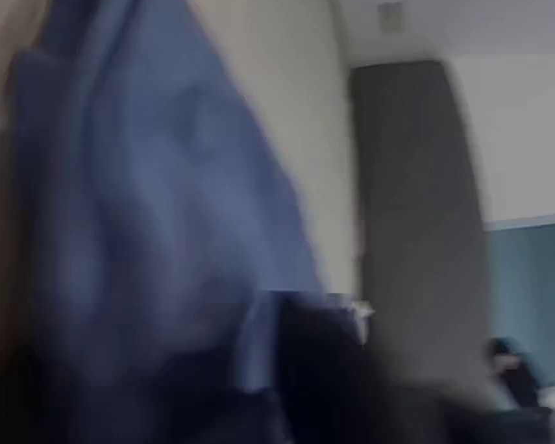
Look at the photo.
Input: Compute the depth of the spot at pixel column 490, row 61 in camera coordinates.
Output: Approx. 153.5 cm.
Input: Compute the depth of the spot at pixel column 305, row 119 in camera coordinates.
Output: Approx. 47.5 cm.
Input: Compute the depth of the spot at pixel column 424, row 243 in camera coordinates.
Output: Approx. 127.9 cm.
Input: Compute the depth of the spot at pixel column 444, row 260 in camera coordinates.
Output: Approx. 123.9 cm.
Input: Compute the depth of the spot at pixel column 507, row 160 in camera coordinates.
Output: Approx. 136.5 cm.
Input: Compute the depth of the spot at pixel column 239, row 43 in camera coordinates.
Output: Approx. 22.7 cm.
